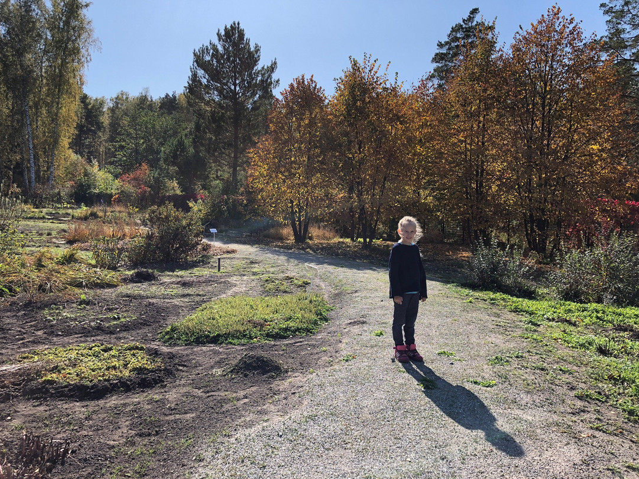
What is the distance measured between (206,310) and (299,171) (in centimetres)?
1174

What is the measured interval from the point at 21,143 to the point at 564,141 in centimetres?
3090

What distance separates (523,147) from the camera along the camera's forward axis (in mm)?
12858

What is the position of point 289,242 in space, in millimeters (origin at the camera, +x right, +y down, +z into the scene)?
(-1426, 124, 17889)

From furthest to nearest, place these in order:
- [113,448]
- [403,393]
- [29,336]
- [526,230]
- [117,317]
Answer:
[526,230], [117,317], [29,336], [403,393], [113,448]

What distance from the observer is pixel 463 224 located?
18741 mm

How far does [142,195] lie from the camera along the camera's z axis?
1041 inches

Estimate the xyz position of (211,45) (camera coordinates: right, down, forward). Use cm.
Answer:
(-771, -1382, 2658)

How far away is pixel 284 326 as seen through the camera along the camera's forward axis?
5394 mm

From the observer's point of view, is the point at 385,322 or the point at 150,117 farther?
the point at 150,117

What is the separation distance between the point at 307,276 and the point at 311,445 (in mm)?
6784

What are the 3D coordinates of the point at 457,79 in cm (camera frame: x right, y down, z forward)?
(539, -626, 1461)

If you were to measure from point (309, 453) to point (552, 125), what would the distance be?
14.5 meters

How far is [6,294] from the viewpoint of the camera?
234 inches

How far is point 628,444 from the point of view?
2.68m

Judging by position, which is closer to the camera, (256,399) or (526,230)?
(256,399)

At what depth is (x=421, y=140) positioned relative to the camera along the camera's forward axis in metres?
15.8

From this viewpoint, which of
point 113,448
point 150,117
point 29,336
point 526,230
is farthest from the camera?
point 150,117

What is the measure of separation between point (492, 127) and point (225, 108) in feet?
63.7

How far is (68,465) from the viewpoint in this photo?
2.41 meters

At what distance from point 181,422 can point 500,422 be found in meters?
2.54

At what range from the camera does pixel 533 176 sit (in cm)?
1276
